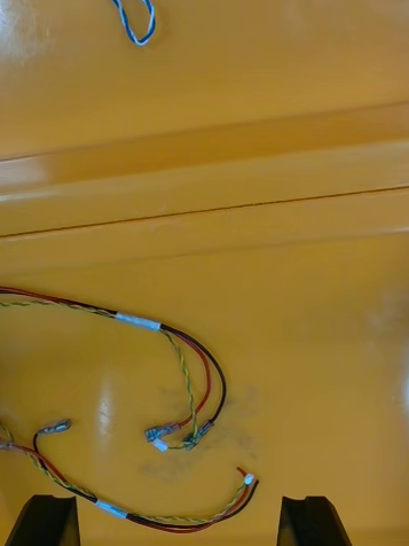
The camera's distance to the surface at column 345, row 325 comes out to 0.238 m.
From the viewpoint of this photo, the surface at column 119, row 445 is 0.271 m away.
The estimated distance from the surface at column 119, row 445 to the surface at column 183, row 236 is 0.173 m.
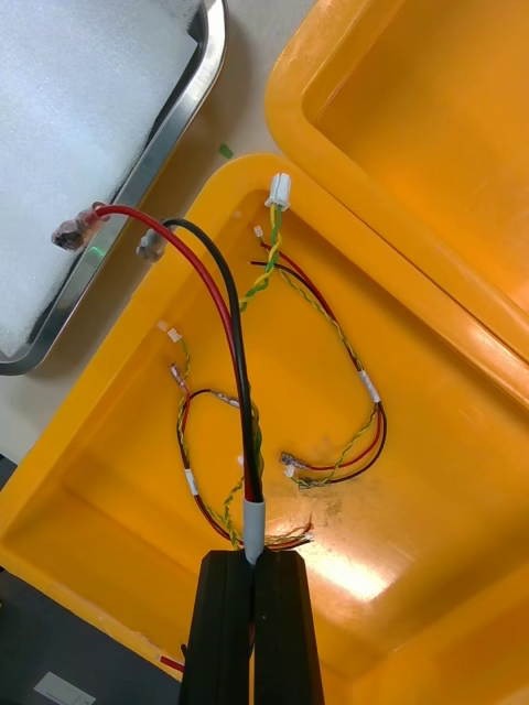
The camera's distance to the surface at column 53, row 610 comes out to 1.392 m.
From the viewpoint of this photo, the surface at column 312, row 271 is 0.255 m away.
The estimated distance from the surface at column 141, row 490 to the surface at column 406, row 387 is 0.206 m.
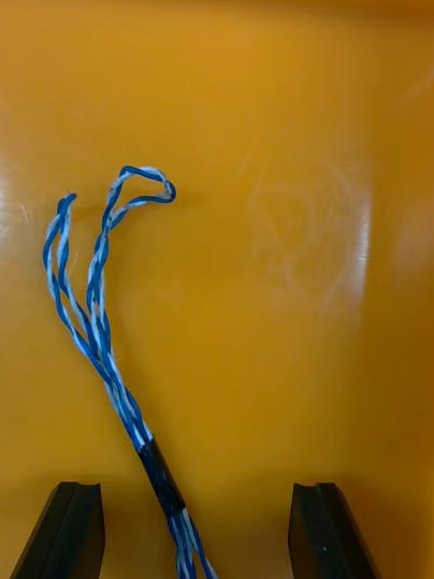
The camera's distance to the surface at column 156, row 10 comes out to 0.103 m.
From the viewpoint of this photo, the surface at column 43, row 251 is 0.100 m away.
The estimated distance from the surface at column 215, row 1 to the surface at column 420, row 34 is 0.053 m.
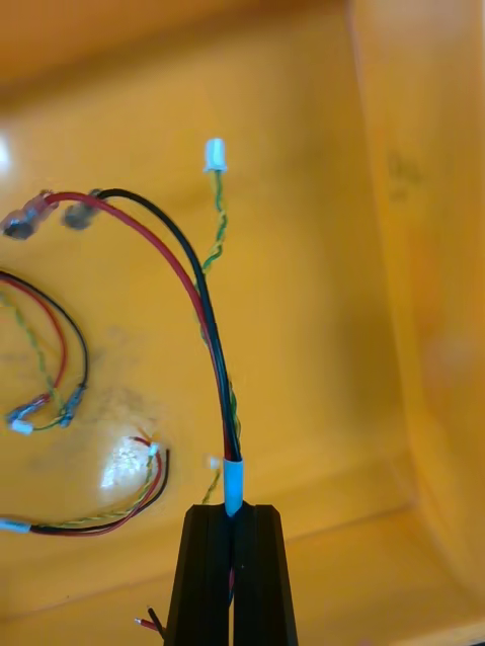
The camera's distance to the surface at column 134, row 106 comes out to 0.144 m.
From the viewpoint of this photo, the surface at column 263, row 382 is 0.197 m away.
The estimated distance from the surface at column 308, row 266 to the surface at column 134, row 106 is 0.093 m.
